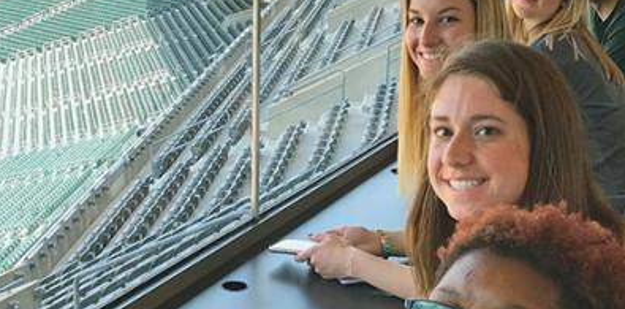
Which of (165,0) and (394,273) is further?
(165,0)

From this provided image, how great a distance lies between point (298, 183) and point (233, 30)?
0.39 meters

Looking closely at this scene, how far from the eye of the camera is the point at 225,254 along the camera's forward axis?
1732 mm

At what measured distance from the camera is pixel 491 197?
109 cm

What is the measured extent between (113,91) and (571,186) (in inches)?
148

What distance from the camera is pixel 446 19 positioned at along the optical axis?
1.68m

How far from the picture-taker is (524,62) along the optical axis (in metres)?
1.10

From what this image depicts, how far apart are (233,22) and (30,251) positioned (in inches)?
49.5

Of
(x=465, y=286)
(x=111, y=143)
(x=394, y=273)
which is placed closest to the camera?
(x=465, y=286)

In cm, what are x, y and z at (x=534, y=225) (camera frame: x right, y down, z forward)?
(16, 5, 71)

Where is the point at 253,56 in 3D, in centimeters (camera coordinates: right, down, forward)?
(-12, -20, 202)

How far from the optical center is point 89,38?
13.9 feet

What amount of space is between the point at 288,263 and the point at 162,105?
2098mm

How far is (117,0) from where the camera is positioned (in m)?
3.54

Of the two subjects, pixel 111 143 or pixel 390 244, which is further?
pixel 111 143

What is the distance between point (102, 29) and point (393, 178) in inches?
80.0

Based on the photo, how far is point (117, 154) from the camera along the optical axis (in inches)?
144

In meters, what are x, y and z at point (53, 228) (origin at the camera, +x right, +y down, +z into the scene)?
(-0.82, 0.24, 3.07)

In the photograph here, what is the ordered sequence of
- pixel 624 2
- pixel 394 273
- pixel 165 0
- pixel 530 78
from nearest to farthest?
pixel 530 78 → pixel 394 273 → pixel 624 2 → pixel 165 0

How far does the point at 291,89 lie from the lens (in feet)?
10.6

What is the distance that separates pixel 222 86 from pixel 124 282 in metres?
1.26

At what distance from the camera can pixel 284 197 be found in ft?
6.80
